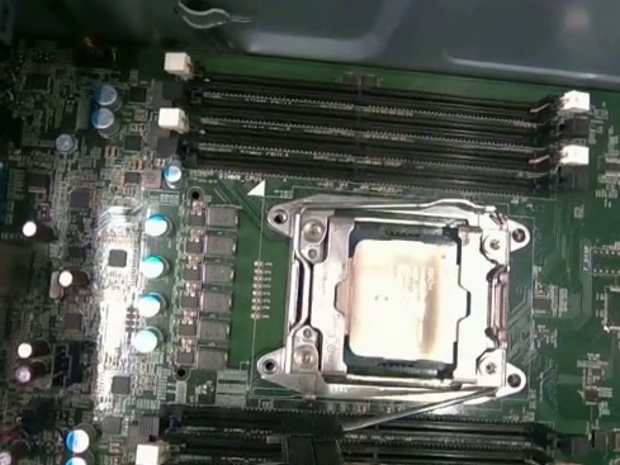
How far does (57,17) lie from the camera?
0.172 metres

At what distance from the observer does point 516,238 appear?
205 millimetres

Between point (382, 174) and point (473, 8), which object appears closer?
point (473, 8)

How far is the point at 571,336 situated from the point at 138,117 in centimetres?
19.1

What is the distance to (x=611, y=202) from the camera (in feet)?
0.692

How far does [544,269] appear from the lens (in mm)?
204

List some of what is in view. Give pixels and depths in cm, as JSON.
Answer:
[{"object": "cpu", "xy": [402, 295], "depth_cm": 18.8}]

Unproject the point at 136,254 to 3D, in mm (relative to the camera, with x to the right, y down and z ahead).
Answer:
(-66, 8, 185)

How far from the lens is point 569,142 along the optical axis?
0.194m

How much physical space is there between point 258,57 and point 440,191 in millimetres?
89

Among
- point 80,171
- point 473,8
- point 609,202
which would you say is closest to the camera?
point 473,8

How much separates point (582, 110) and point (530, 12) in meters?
0.050

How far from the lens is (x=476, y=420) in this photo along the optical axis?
0.637ft

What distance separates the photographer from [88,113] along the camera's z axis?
189 millimetres

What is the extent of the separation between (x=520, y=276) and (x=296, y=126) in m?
0.107

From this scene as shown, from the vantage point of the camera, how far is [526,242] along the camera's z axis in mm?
204

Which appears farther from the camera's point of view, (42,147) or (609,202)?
(609,202)

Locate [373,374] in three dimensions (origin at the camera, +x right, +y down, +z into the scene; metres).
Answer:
(0.024, 0.053, 0.188)
